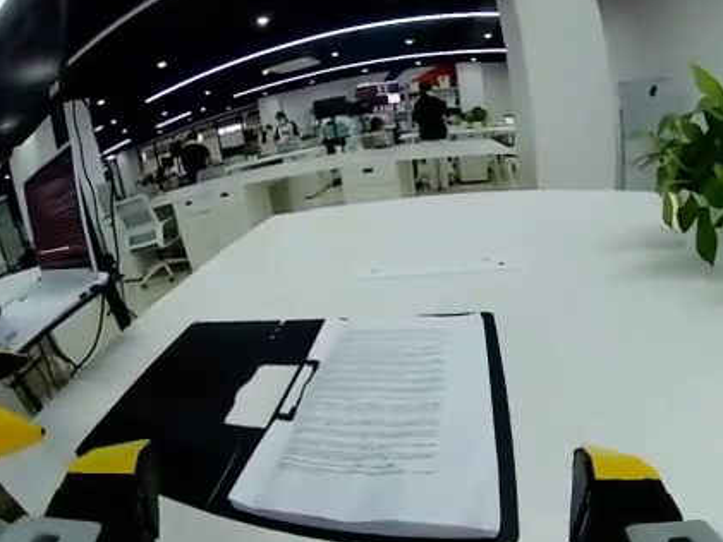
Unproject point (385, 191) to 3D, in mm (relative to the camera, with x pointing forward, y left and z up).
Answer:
(2470, -166, 554)

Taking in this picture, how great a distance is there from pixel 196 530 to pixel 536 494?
0.917 feet

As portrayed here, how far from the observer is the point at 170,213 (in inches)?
119.84

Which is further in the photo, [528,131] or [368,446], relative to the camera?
[528,131]

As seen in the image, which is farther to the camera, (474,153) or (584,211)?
(474,153)

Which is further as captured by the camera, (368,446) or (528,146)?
(528,146)

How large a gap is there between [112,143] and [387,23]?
4868mm

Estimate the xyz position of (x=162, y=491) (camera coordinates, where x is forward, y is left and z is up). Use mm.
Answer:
(263, 193, -209)

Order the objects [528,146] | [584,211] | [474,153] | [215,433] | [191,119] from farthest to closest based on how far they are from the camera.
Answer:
[191,119] > [528,146] > [474,153] > [584,211] > [215,433]

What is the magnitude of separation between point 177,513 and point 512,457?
0.980ft

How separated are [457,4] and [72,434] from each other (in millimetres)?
5709

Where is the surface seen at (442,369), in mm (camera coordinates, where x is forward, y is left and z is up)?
(365, -85, -103)

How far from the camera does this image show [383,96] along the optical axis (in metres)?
4.861

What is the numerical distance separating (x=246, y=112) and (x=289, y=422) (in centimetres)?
655.5

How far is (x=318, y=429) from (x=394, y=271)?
1.231 ft

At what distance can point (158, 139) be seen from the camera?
216.97 inches

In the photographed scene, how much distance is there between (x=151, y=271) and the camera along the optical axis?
3.002 m

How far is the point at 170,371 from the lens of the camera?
1.507 ft

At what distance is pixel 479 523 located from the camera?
0.196 m

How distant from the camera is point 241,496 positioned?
24.7 cm

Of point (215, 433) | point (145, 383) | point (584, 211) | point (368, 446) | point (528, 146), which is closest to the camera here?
point (368, 446)

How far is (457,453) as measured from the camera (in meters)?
0.260

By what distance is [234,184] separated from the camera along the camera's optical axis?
2.625 metres
